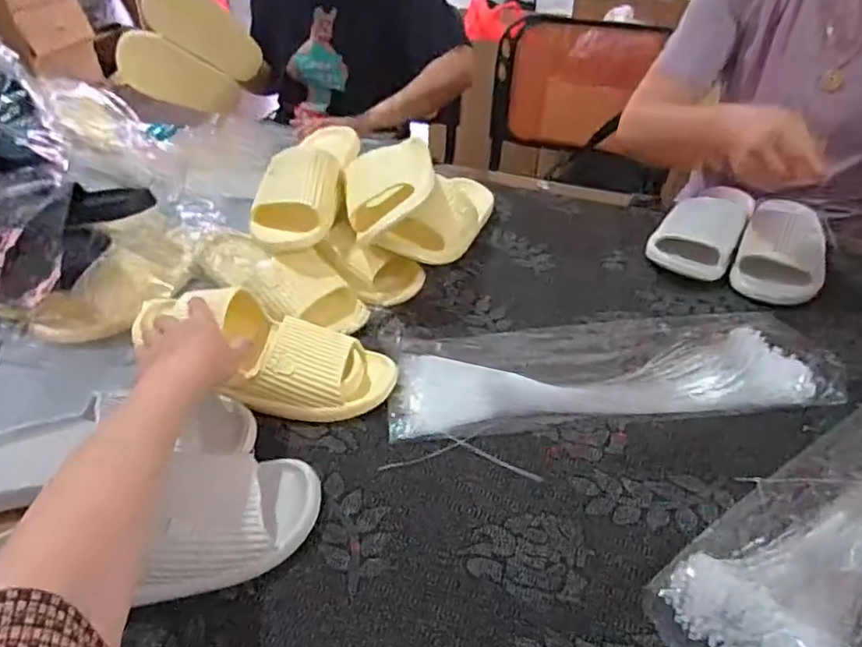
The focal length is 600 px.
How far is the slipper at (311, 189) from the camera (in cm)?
77.9
